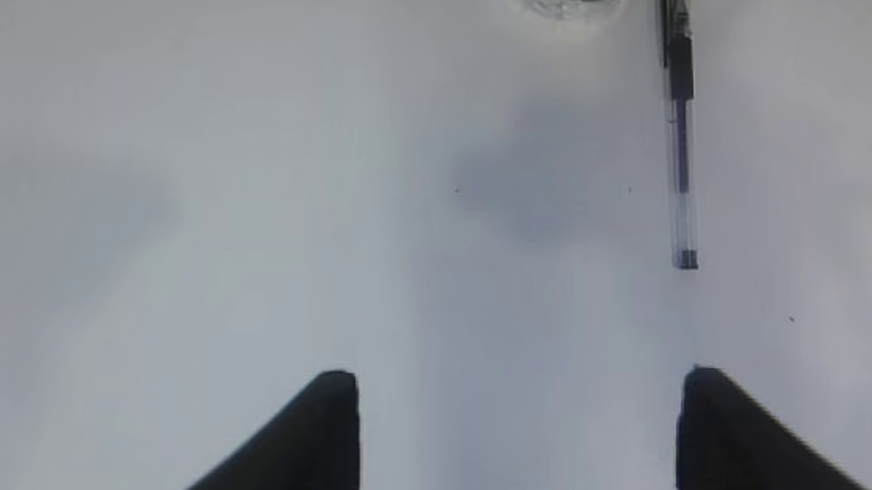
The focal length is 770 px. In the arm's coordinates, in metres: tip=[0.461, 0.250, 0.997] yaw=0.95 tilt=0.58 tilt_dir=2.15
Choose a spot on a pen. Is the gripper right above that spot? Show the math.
Pen: at (675, 26)
Where the gripper would land: (393, 380)
Error right in the image ≈ 0.132 m
Error up in the image ≈ 0.172 m
Image right, in the arm's axes = (cos(yaw), sin(yaw)) = (cos(0.95), sin(0.95)) = (0.582, 0.813)
Image up, in the arm's axes = (-sin(yaw), cos(yaw)) = (-0.813, 0.582)
Move = error right × image right + error up × image up = 0.132 × (0.582, 0.813) + 0.172 × (-0.813, 0.582) = (-0.063, 0.207) m
New position = tip + move = (0.461, 0.250) + (-0.063, 0.207) = (0.398, 0.457) m
Distance to move = √((-0.063)² + 0.207²) = 0.216 m
Lined up (within 0.02 m)? 0.216 ≥ 0.02, so no
